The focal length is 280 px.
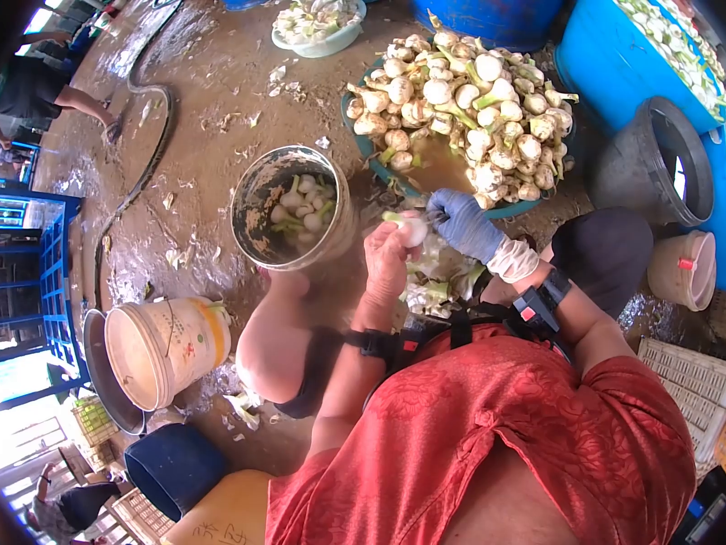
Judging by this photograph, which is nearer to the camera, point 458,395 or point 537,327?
point 458,395

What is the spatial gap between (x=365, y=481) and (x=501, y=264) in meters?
0.291

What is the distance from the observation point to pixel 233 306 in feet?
2.682

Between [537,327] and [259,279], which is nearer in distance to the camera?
[537,327]

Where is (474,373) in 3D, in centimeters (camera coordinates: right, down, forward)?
(10.6, 9.7, 23.9)

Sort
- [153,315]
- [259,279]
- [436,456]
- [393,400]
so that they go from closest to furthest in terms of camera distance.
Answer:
[436,456] → [393,400] → [153,315] → [259,279]

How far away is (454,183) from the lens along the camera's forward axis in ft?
1.885

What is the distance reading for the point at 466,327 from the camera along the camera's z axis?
1.249 ft

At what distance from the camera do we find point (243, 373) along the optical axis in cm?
34.6

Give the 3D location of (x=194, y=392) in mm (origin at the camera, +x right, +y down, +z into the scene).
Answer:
(-661, 464, 866)

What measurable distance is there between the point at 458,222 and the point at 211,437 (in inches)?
46.74

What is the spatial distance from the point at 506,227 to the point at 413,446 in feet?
2.104

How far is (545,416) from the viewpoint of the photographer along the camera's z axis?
0.164m

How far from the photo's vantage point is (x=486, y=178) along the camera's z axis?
1.517ft

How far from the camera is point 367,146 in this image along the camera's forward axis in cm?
58.2

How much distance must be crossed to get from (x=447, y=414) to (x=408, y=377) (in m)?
0.074

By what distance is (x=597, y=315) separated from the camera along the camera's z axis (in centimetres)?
26.3

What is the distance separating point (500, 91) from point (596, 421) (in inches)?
20.55

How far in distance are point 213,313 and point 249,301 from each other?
0.126 m

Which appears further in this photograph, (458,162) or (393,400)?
(458,162)

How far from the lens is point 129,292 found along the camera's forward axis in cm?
90.5

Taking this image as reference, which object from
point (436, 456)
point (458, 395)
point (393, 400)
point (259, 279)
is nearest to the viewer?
point (436, 456)

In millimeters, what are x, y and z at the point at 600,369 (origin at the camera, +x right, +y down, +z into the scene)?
(242, 98, 193)
